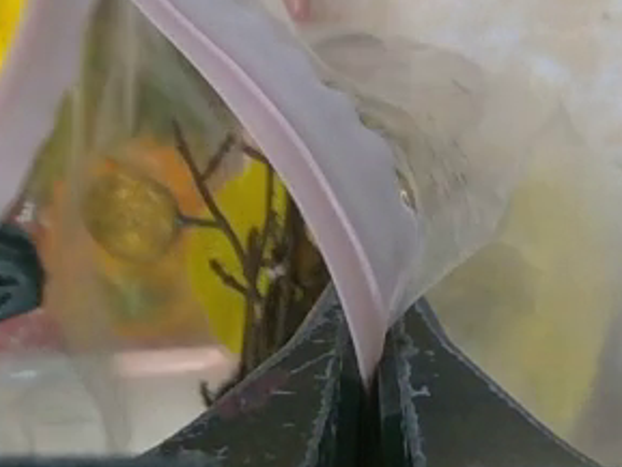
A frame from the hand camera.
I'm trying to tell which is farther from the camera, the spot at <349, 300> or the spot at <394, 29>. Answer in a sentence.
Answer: That's the spot at <394, 29>.
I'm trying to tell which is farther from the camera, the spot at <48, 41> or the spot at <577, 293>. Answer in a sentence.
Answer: That's the spot at <577, 293>.
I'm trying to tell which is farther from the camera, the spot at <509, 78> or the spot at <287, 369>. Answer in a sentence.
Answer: That's the spot at <509, 78>.
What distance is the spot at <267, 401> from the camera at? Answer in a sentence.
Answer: It's 3.6 inches away.
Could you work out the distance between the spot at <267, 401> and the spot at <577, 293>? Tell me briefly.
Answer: Roughly 14.2 inches.
